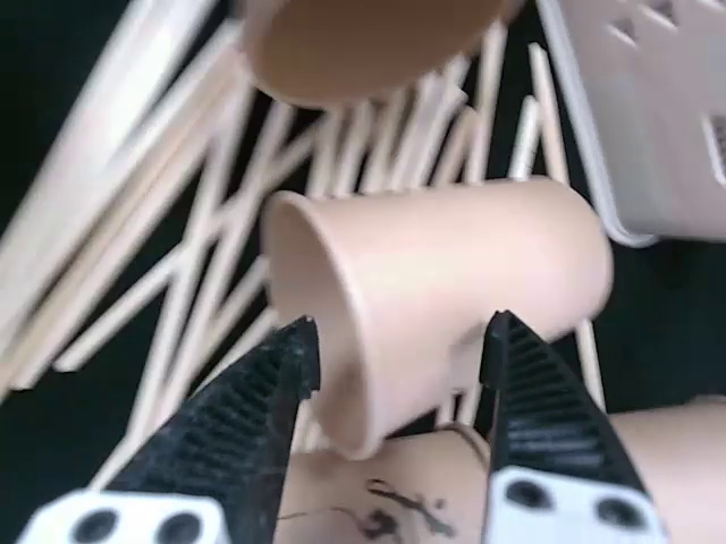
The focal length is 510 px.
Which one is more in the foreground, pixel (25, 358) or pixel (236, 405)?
Pixel (236, 405).
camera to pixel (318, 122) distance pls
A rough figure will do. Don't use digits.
One hundred eighty-four millimetres.
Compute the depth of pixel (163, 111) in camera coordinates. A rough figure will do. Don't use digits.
One hundred seventy-two millimetres.
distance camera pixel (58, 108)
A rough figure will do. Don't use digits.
One hundred sixty-six millimetres.
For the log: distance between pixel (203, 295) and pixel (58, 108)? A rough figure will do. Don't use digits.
Seventy-five millimetres.
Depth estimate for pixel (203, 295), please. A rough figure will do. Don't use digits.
One hundred seventy-eight millimetres.
